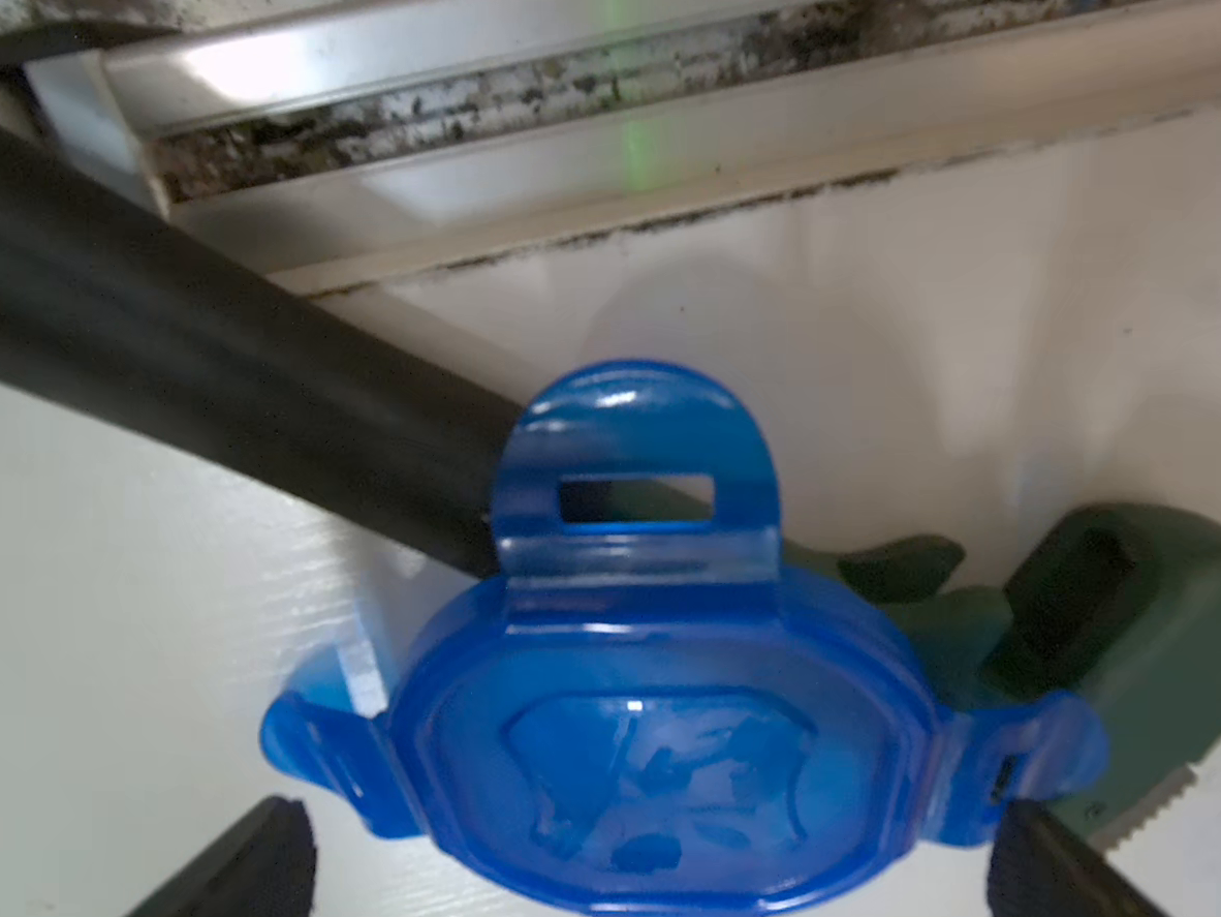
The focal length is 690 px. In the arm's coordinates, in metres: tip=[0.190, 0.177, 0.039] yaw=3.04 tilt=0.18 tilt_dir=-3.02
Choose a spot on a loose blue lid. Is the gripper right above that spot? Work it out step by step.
Loose blue lid: pixel (660, 747)
Spot straight below the gripper: (642, 788)
Gap right in the picture ~ 0.002 m
Gap up in the picture ~ 0.007 m
Picture right, in the arm's axes = (cos(yaw), sin(yaw)) = (cos(3.04), sin(3.04)) = (-0.995, 0.101)
Picture up, in the arm's axes = (-sin(yaw), cos(yaw)) = (-0.101, -0.995)
Move = gap right * picture right + gap up * picture up = 0.002 * (-0.995, 0.101) + 0.007 * (-0.101, -0.995) = (-0.003, -0.007) m
Goal = tip + move = (0.190, 0.177) + (-0.003, -0.007) = (0.187, 0.170) m
Length of the move = sqrt((-0.003)**2 + (-0.007)**2) = 0.008 m
Lined up (within 0.02 m)? 0.008 < 0.02, so yes
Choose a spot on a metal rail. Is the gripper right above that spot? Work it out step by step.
Metal rail: pixel (629, 70)
Spot straight below the gripper: (642, 788)
Gap right in the picture ~ 0.005 m
Gap up in the picture ~ 0.089 m
Picture right, in the arm's axes = (cos(yaw), sin(yaw)) = (cos(3.04), sin(3.04)) = (-0.995, 0.101)
Picture up, in the arm's axes = (-sin(yaw), cos(yaw)) = (-0.101, -0.995)
Move = gap right * picture right + gap up * picture up = 0.005 * (-0.995, 0.101) + 0.089 * (-0.101, -0.995) = (-0.014, -0.088) m
Goal = tip + move = (0.190, 0.177) + (-0.014, -0.088) = (0.176, 0.089) m
Length of the move = sqrt((-0.014)**2 + (-0.088)**2) = 0.089 m
Lined up (within 0.02 m)? 0.089 >= 0.02, so no
